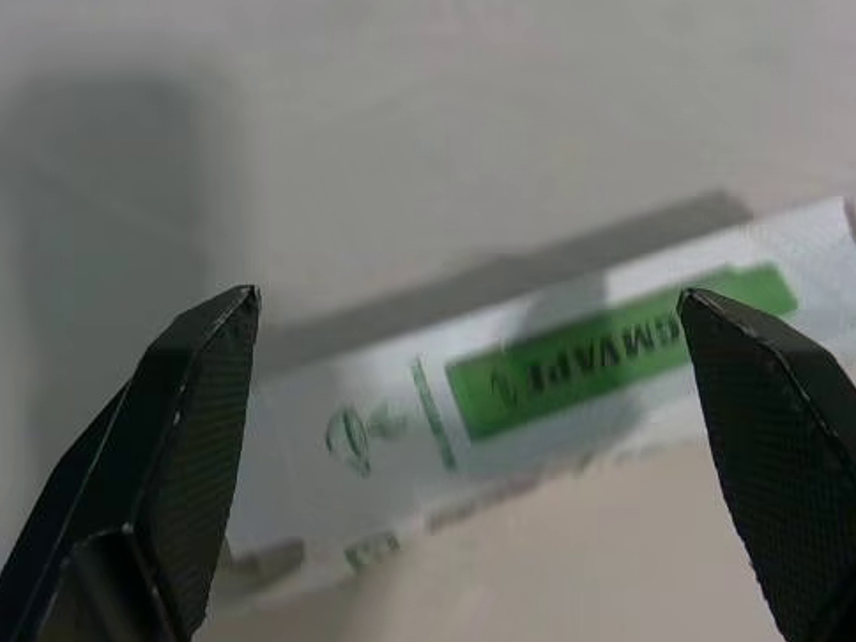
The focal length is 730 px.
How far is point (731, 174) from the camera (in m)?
0.18
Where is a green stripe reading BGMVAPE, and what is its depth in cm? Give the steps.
Position in the image: (506, 388)
Opposite edges: (610, 309), (636, 380)
Apparent span = √((636 - 610)² + (380 - 309)²) = 76 px
Real span ≈ 1.4 cm
Depth = focal length × real span / apparent span = 730 × 1.4 / 76 = 13.4 cm
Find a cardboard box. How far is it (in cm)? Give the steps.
Position in the image: (388, 441)
Opposite edges: (508, 302), (570, 470)
Apparent span = √((570 - 508)² + (470 - 302)²) = 179 px
Real span ≈ 3.1 cm
Depth = focal length × real span / apparent span = 730 × 3.1 / 179 = 12.6 cm
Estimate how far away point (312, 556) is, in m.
0.12
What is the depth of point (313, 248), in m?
0.17
